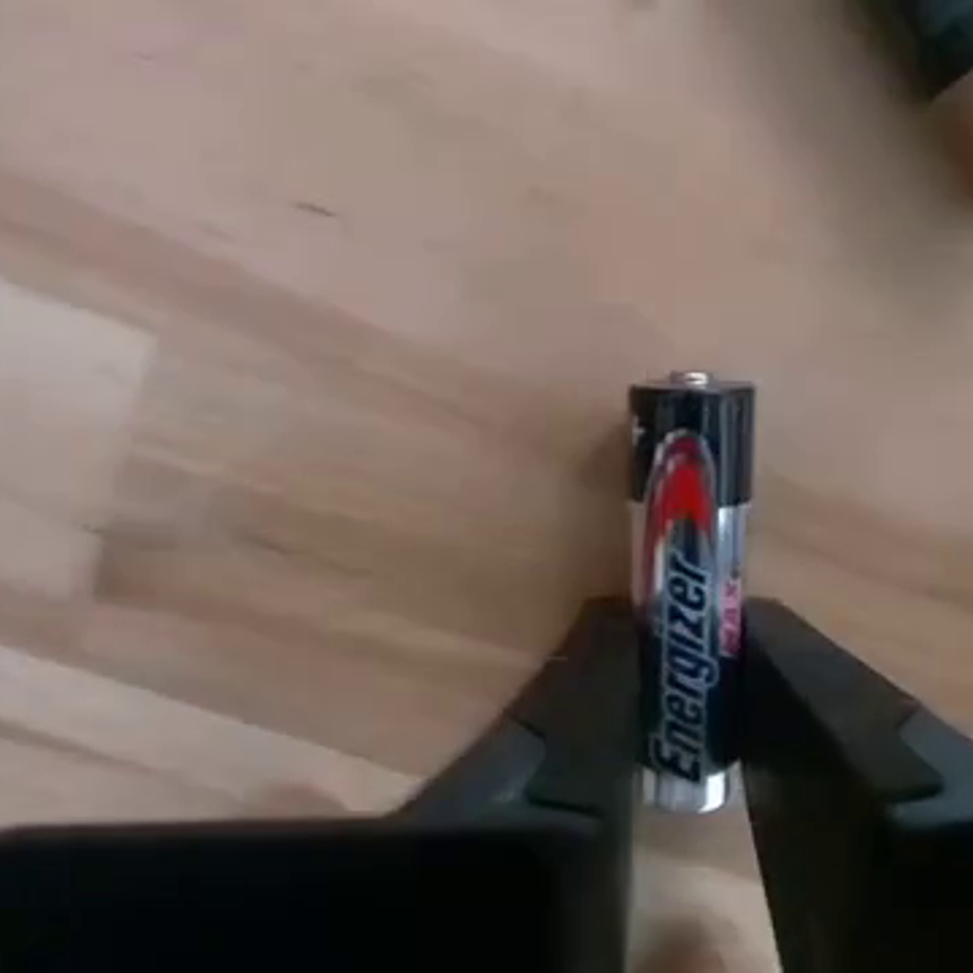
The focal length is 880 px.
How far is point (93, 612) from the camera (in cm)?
11.1
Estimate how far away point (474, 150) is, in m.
0.10
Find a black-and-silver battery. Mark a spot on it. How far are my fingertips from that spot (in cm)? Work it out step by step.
Where the fingertips would meet: at (688, 639), depth ≈ 10.9 cm
Black-and-silver battery: at (687, 406), depth ≈ 8.7 cm
Ahead = object depth - fingertip depth = 8.7 - 10.9 = -2.2 cm
Right of the fingertips ≈ -0.2 cm
Down from the fingertips ≈ -2.7 cm
Distance = √(ahead² + right² + down²) = √((-2.2)² + (-0.2)² + (-2.7)²) = 3.5 cm
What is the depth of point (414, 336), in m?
0.11
